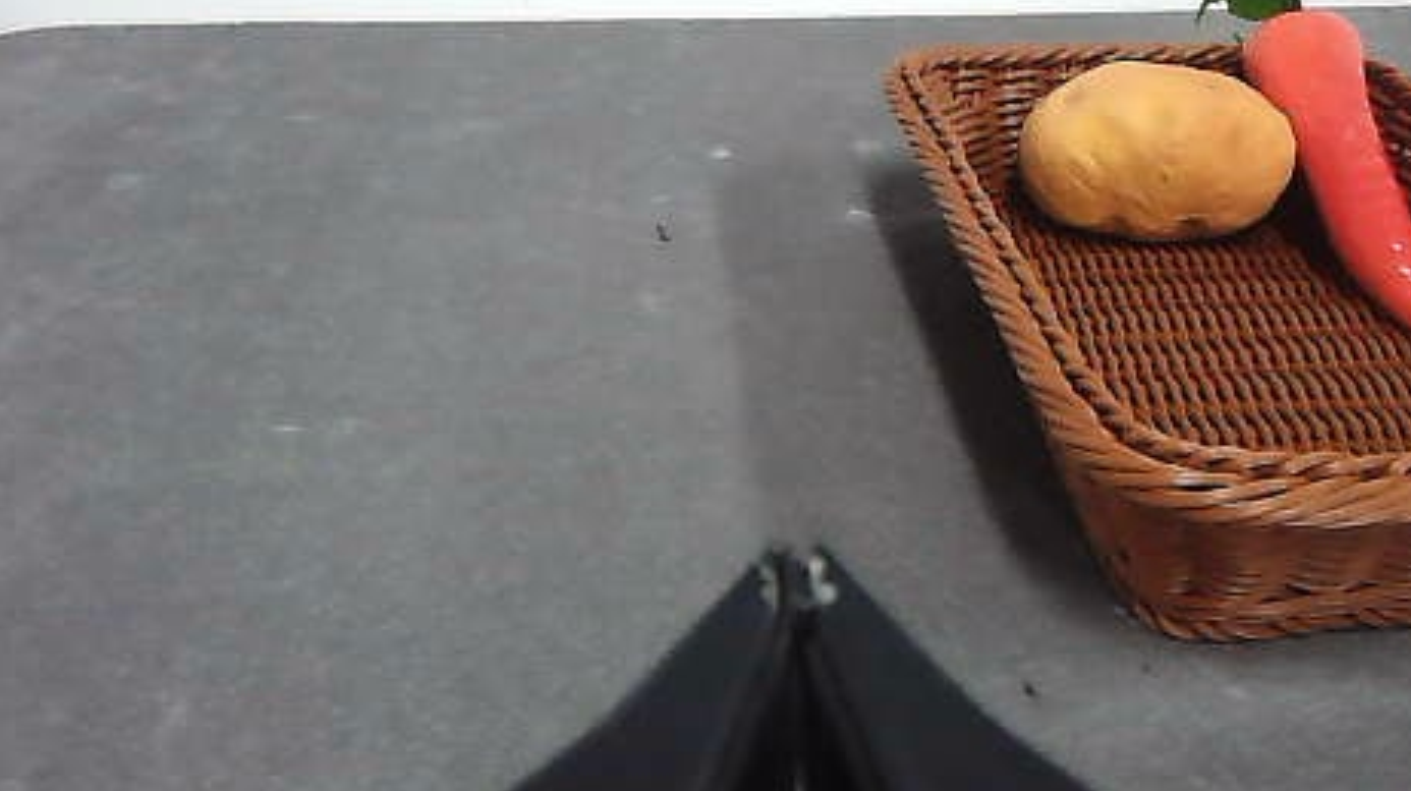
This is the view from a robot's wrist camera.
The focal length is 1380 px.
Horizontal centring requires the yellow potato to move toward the left.
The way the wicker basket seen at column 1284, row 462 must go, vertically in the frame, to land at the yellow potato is up.
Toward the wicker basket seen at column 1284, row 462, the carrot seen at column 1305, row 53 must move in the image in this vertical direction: down.
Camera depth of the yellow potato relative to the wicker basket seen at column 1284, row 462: farther.
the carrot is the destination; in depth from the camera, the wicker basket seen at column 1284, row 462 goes farther
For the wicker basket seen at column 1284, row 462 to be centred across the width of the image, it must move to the left.
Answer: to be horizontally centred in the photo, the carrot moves left.
